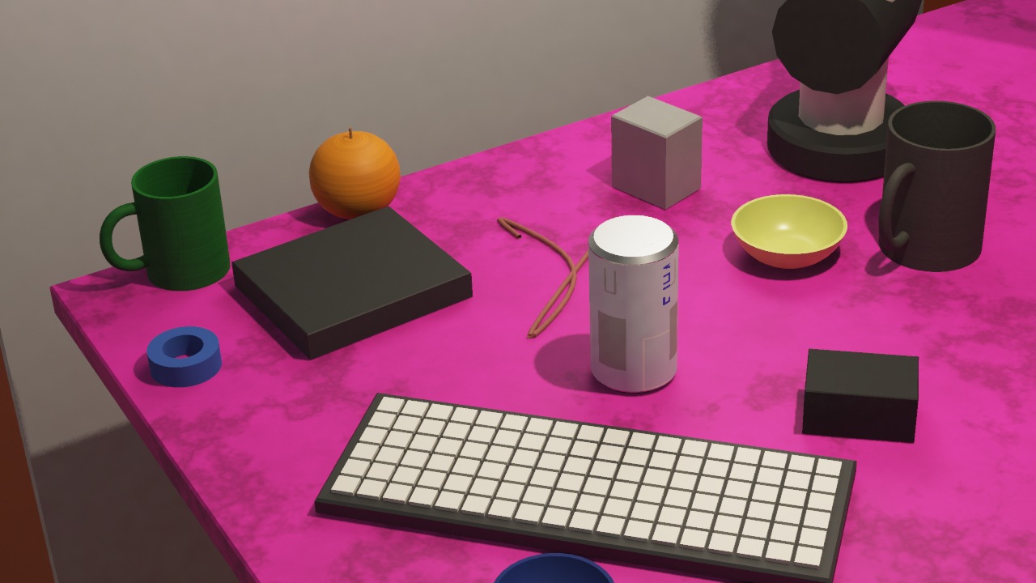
Operator: distance from camera to the box @ (351, 281)?
Robot: Estimated at 1.51 m.
Operator: Estimate the distance from the camera to the spot at (326, 508).
Robot: The spot at (326, 508) sits about 1.30 m away.
Operator: How far from the spot at (596, 379) is the box @ (351, 281)?
Robot: Roughly 0.23 m in a straight line.
Operator: Depth of the can @ (633, 304) from the viewer?
Robot: Looks like 1.36 m.
